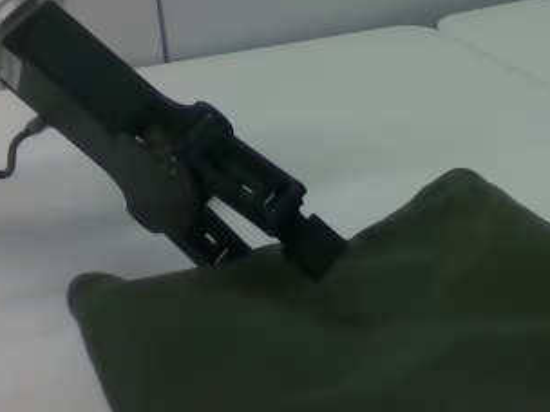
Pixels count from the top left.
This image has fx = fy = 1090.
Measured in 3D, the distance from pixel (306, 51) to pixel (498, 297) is 383mm.
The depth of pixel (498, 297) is 466mm.
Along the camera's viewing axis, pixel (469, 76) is 733mm out.
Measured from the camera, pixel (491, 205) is 543mm away.
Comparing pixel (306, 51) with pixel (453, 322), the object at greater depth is pixel (306, 51).
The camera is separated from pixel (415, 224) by 525mm.
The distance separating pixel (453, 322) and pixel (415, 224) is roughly 83mm.
